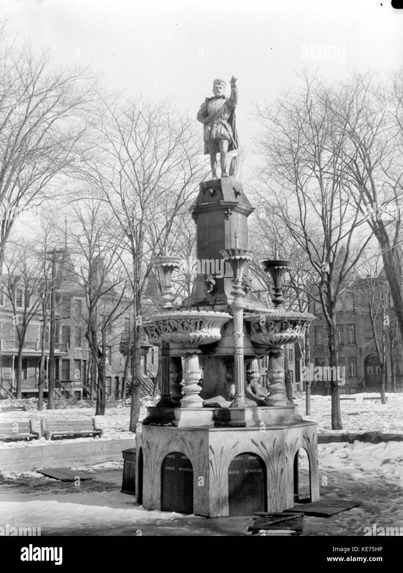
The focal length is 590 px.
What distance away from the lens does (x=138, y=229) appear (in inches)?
911

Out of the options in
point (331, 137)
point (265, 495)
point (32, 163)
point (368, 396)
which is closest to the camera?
point (265, 495)

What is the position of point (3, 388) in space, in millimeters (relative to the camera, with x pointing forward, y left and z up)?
(39469, 13158, -6819)

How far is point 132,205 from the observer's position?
2316cm

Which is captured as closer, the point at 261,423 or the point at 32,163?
the point at 261,423

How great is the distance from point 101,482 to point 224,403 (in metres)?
4.15

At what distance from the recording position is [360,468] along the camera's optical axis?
14219mm

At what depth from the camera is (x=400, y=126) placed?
51.3 feet

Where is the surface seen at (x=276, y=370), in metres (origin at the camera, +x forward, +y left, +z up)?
(11.15, -1.41, -1.59)

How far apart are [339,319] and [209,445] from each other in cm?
5807

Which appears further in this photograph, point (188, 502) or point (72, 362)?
point (72, 362)

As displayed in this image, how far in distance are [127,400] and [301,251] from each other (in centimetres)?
1614

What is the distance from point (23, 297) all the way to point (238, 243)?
3900cm

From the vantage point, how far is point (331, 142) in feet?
64.1

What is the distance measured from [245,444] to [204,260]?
387 centimetres

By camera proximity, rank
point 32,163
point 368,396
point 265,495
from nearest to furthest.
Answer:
point 265,495, point 32,163, point 368,396

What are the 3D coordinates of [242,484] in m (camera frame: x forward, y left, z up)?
(9.91, -0.69, -3.32)

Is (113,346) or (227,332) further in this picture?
(113,346)

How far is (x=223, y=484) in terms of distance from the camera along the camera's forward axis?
31.8 feet

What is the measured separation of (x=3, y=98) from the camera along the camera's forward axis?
14.8 m

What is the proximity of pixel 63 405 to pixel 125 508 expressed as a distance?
26.9m

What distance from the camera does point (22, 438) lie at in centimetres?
1858
